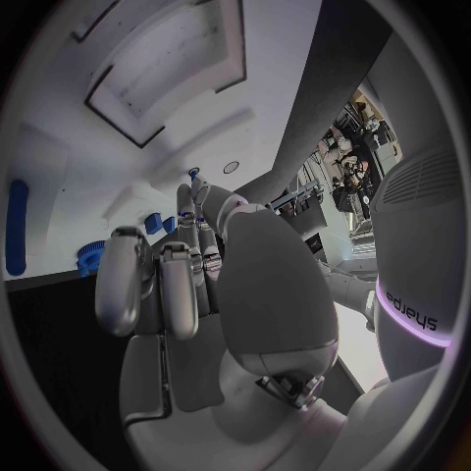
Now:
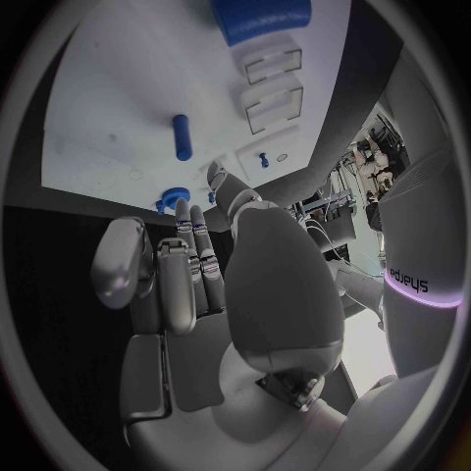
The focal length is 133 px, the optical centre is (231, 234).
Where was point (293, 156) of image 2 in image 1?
[248, 162]
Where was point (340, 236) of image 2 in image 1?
[311, 227]
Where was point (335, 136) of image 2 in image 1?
[309, 126]
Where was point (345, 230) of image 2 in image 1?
[316, 219]
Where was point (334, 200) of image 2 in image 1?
[301, 192]
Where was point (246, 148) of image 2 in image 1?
[164, 168]
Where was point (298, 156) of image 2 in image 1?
[259, 159]
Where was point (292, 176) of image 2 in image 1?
[254, 183]
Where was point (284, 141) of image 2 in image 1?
[229, 142]
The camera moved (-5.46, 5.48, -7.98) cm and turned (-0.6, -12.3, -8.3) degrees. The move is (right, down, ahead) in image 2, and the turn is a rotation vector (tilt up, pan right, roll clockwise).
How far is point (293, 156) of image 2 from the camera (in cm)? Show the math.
In image 1: (248, 162)
Lens distortion: too large to triangulate
Estimated depth ≈ 24.9 cm
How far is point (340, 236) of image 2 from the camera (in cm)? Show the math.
In image 1: (311, 227)
Lens distortion: too large to triangulate
Estimated depth ≈ 116.5 cm
